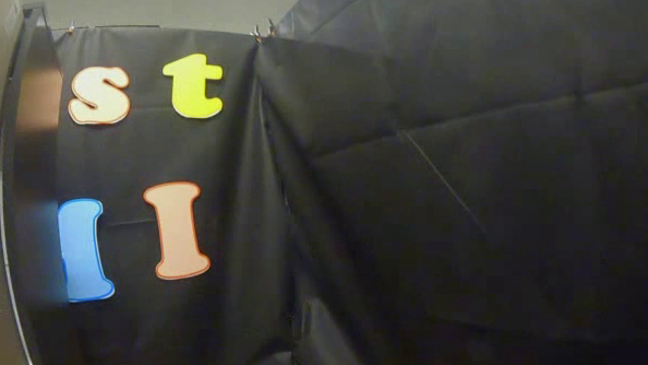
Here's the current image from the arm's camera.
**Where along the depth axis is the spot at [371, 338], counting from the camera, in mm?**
746 mm

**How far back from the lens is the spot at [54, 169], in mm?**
533 mm

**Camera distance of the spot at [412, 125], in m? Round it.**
0.62 m

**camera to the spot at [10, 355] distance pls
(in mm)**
212 mm

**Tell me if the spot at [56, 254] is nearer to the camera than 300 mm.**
no

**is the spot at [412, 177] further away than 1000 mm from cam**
no

